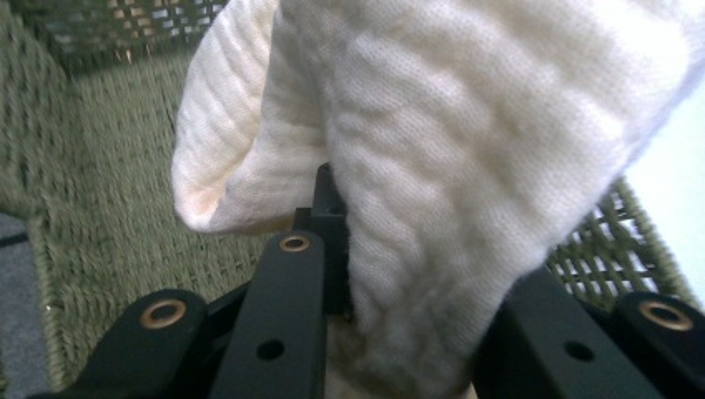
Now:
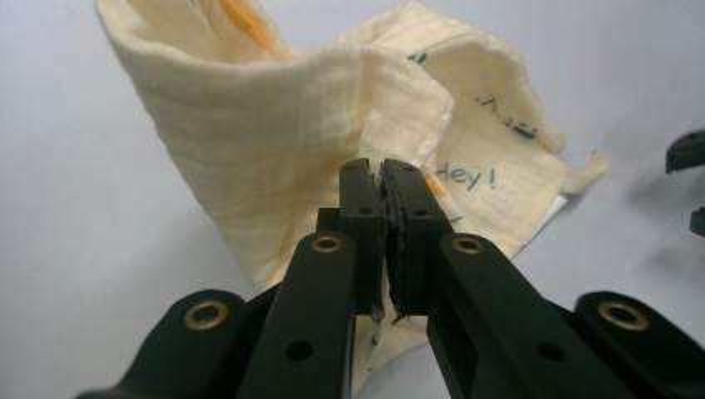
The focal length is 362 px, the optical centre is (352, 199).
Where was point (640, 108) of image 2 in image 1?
out of view
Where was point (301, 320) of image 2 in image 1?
on the gripper
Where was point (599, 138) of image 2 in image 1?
out of view
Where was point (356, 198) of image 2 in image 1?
on the gripper
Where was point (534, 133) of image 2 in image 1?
out of view
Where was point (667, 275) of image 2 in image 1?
out of view
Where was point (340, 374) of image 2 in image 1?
on the gripper
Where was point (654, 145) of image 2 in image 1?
out of view
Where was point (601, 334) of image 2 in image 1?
on the gripper
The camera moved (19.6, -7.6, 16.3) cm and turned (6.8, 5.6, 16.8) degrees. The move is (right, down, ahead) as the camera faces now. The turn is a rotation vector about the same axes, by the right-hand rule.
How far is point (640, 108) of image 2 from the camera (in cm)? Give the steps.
Same point in image 1: out of view, so can't triangulate
Depth ≈ 22.9 cm
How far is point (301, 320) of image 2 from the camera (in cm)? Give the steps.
Same point in image 1: it moves with the camera, so can't triangulate
Depth ≈ 5.8 cm
